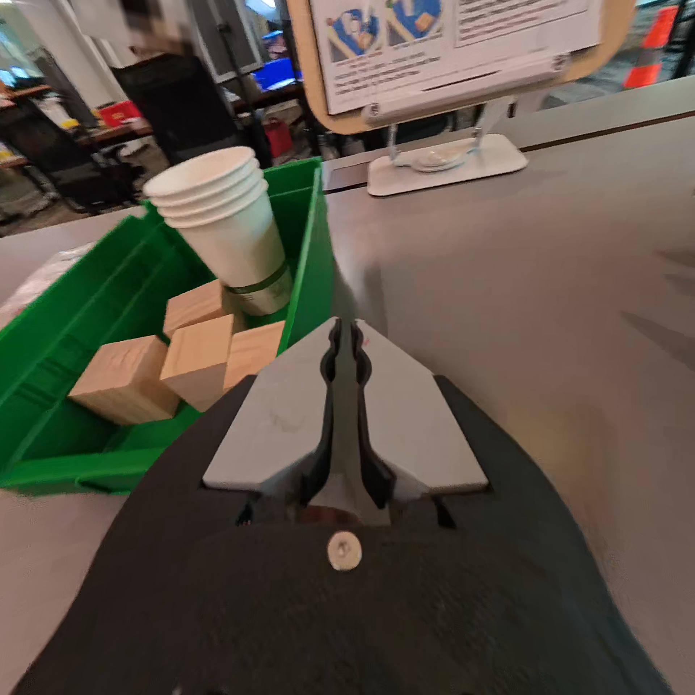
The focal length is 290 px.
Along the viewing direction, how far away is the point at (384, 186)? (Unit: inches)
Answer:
around 18.0 inches
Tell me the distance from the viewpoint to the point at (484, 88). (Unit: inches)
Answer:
around 12.3 inches
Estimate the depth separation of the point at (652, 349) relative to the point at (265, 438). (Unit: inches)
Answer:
around 4.9 inches
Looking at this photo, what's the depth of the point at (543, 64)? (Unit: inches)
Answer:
around 11.7 inches
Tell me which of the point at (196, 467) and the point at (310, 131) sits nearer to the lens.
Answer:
the point at (196, 467)
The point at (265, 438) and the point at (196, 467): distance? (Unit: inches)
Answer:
around 0.6 inches
